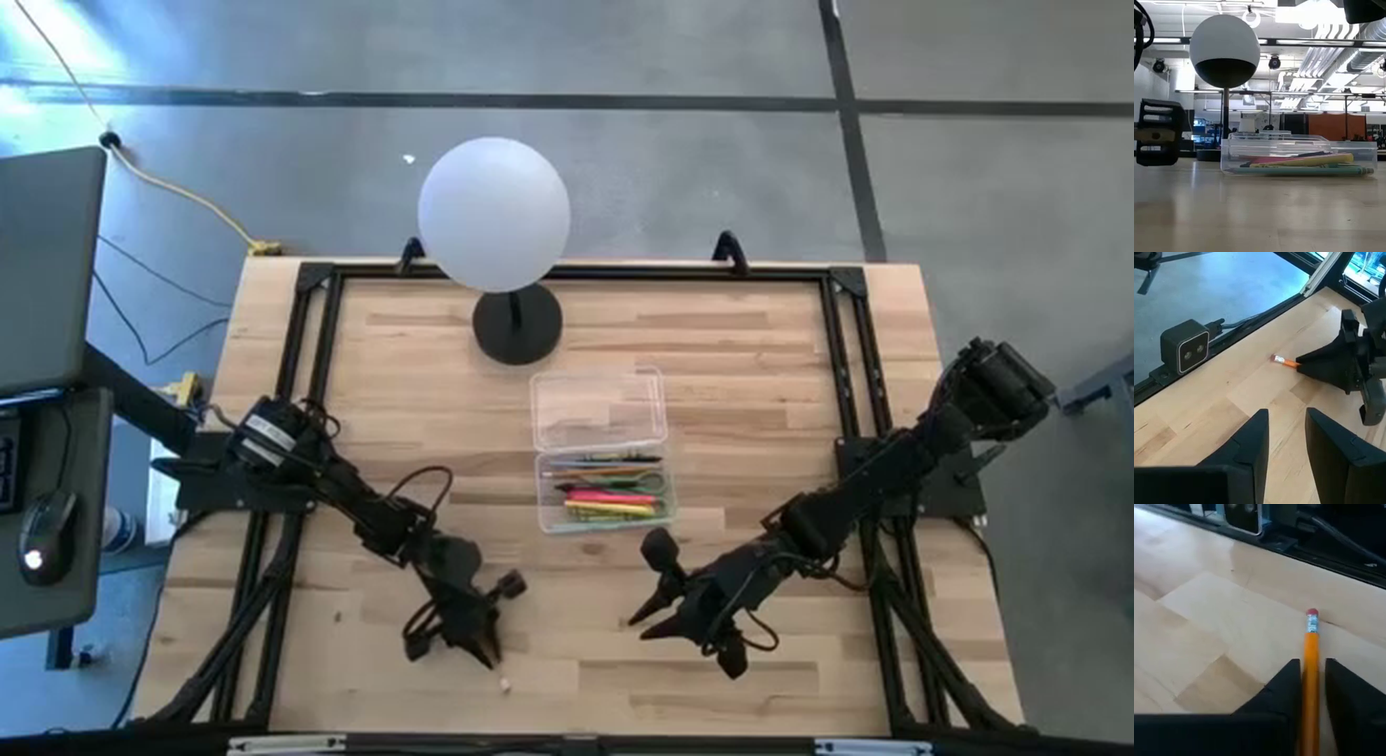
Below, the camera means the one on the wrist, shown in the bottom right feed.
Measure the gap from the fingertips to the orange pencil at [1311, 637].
1.8 cm
